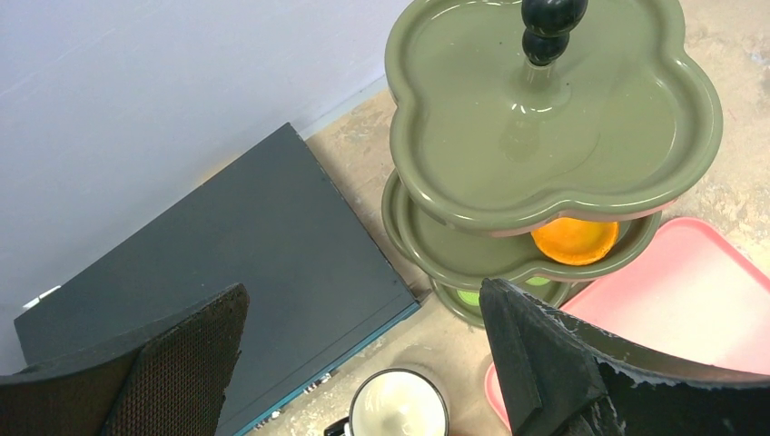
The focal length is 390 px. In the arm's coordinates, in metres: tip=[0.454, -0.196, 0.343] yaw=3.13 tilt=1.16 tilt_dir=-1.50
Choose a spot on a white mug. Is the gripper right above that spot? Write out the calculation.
White mug: at (399, 408)
Going straight down, the gripper lands at: (435, 332)
Offset right in the image ≈ -0.027 m
Offset up in the image ≈ -0.071 m
Image right, in the arm's axes = (cos(yaw), sin(yaw)) = (cos(3.13), sin(3.13)) = (-1.000, 0.012)
Image up, in the arm's axes = (-sin(yaw), cos(yaw)) = (-0.012, -1.000)
Move = offset right × image right + offset up × image up = -0.027 × (-1.000, 0.012) + (-0.071) × (-0.012, -1.000) = (0.028, 0.071) m
Target = tip + move = (0.454, -0.196) + (0.028, 0.071) = (0.482, -0.125) m
Distance to move = √(0.028² + 0.071²) = 0.076 m
Lined up (within 0.02 m)? 0.076 ≥ 0.02, so no
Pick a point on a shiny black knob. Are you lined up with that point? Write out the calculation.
Shiny black knob: at (552, 17)
Going straight down, the gripper lands at: (435, 332)
Offset right in the image ≈ 0.083 m
Offset up in the image ≈ 0.124 m
Image right, in the arm's axes = (cos(yaw), sin(yaw)) = (cos(3.13), sin(3.13)) = (-1.000, 0.012)
Image up, in the arm's axes = (-sin(yaw), cos(yaw)) = (-0.012, -1.000)
Move = offset right × image right + offset up × image up = 0.083 × (-1.000, 0.012) + 0.124 × (-0.012, -1.000) = (-0.084, -0.123) m
Target = tip + move = (0.454, -0.196) + (-0.084, -0.123) = (0.370, -0.319) m
Distance to move = √((-0.084)² + (-0.123)²) = 0.149 m
Lined up (within 0.02 m)? 0.149 ≥ 0.02, so no
